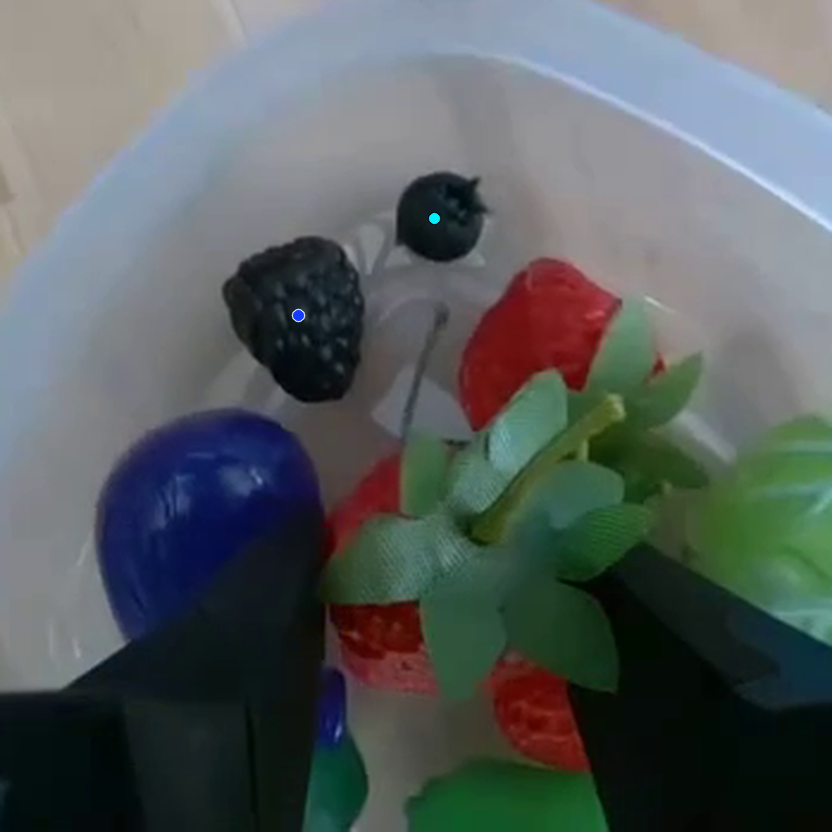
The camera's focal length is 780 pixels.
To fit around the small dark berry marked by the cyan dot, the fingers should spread 0.6 in.
